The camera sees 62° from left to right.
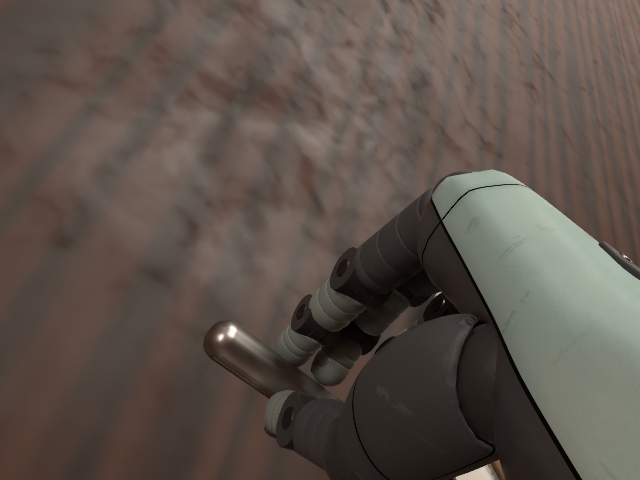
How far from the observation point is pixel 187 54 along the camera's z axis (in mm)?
328

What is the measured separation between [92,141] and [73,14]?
0.267ft

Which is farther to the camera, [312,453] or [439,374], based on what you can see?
[312,453]

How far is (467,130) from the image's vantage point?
0.496m

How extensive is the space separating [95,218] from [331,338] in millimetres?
135

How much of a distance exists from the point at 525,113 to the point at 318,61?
0.296 m

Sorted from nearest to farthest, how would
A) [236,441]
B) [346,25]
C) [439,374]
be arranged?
[439,374]
[236,441]
[346,25]

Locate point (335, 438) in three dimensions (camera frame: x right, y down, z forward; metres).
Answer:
(0.004, 0.047, 0.127)

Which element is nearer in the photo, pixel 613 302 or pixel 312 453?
pixel 613 302

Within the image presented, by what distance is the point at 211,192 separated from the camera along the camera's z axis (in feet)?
0.967

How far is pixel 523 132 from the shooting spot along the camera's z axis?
1.858 feet

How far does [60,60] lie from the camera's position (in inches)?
10.78

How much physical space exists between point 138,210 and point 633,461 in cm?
24.1

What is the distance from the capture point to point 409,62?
1.594 feet

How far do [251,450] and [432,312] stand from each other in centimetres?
11.7

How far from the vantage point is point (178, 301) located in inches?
10.09

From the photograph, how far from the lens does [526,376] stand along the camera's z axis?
0.267 feet

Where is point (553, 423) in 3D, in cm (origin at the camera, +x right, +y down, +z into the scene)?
(3.3, 2.6, 7.4)

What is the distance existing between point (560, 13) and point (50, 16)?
0.792 meters

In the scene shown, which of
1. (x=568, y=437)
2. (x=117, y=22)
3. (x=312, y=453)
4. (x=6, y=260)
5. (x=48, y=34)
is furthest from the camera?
(x=117, y=22)

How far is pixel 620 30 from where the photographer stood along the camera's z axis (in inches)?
39.93

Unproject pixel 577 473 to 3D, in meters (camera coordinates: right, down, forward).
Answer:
(0.034, 0.031, 0.069)

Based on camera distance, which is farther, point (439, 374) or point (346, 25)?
point (346, 25)
